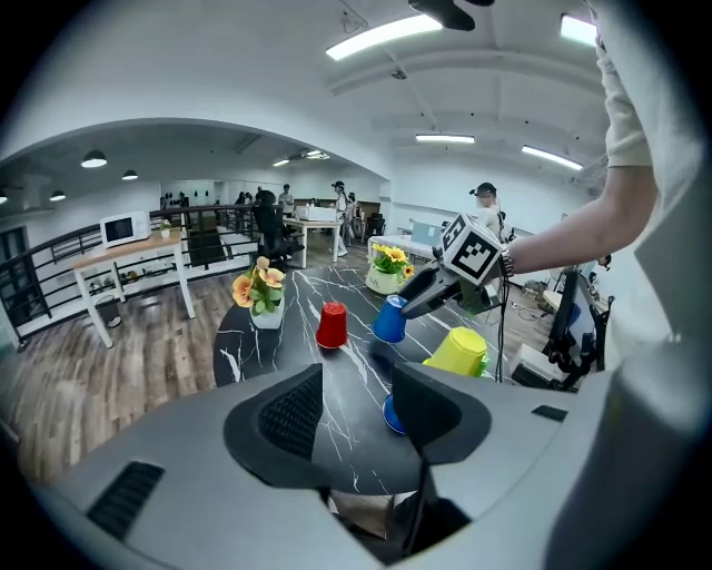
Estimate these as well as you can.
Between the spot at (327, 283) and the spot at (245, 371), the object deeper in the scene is the spot at (327, 283).
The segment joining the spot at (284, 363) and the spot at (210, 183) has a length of 239.7 in.
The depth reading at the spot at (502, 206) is 126.7 in.
